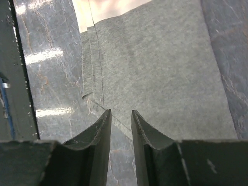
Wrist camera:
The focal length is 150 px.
- the flat underwear at (155, 70) left-right relation to gripper: Right
- the flat underwear at (155, 70) distance along gripper axis: 0.073 m
